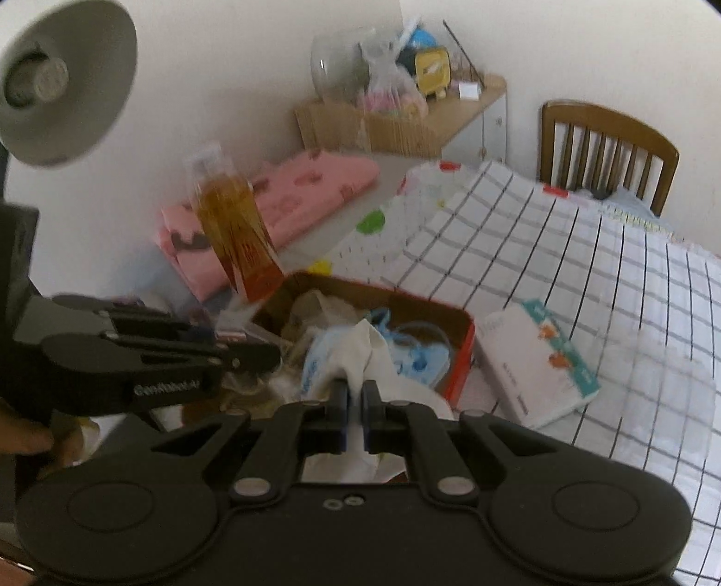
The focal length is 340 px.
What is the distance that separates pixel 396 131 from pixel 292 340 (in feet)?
1.569

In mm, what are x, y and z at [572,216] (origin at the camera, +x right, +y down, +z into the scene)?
(299, -110, 415)

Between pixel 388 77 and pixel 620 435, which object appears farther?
pixel 388 77

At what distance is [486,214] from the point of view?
1.440ft

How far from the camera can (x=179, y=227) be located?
1.665ft

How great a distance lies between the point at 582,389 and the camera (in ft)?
0.761

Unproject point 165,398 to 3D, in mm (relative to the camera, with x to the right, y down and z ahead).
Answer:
(-83, 44, 125)

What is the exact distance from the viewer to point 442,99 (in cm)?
79.9

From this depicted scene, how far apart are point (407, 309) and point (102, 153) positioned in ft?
1.763

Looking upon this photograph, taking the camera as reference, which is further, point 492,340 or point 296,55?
point 296,55

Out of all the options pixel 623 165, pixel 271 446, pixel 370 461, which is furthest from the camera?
pixel 623 165

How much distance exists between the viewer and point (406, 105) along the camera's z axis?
665 mm

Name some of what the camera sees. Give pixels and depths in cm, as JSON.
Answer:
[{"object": "red tin", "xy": [460, 361], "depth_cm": 23.5}]

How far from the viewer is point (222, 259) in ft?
1.194

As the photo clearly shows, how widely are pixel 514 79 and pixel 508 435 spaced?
45.96 inches

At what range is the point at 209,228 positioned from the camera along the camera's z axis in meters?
0.334

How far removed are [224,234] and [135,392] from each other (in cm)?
25.3

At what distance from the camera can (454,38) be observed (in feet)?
2.654
